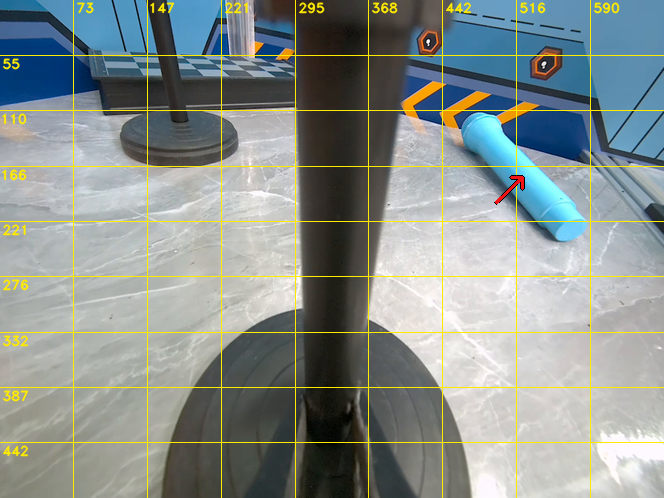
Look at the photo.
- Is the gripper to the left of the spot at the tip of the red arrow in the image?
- Yes
